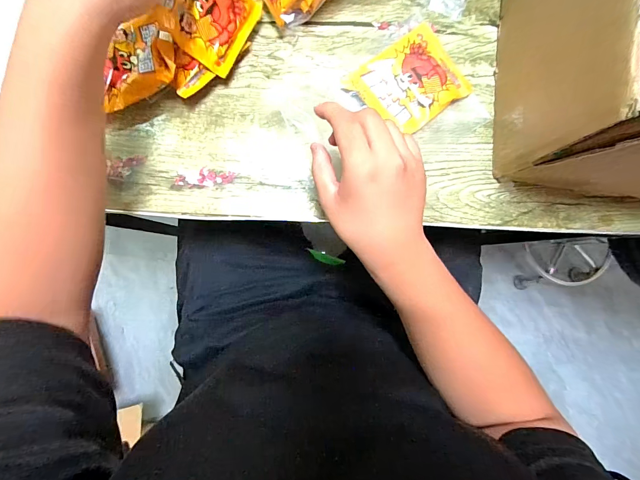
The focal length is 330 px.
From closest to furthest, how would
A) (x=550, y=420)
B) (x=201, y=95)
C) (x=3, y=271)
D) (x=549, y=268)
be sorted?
(x=3, y=271) → (x=550, y=420) → (x=201, y=95) → (x=549, y=268)

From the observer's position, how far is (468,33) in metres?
0.380

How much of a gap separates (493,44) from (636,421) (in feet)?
4.727

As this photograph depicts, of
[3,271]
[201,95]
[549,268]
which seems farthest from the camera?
[549,268]

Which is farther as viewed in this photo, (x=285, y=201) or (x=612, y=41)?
(x=285, y=201)

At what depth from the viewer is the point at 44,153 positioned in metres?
0.217

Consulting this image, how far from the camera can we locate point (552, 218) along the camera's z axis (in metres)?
0.371

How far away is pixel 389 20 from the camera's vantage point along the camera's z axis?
376mm

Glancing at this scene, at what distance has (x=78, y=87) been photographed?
8.88 inches

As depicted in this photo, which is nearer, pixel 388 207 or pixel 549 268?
pixel 388 207

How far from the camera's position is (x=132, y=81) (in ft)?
1.052

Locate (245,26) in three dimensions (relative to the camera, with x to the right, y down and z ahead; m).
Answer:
(-0.080, -0.227, 0.344)

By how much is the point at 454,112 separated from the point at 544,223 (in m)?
0.157

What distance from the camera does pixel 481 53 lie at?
1.242 feet

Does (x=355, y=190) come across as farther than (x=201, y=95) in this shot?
No

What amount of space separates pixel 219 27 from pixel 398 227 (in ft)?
0.896

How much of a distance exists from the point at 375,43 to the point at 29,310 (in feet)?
1.330

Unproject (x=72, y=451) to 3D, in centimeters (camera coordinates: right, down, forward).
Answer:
(-13.8, 11.8, 18.3)

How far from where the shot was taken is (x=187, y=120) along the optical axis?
35.8 centimetres

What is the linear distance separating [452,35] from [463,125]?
0.354 ft

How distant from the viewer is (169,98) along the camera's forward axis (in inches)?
14.15

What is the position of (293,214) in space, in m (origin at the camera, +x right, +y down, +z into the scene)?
(-0.029, -0.028, 0.359)

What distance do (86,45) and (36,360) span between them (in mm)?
215
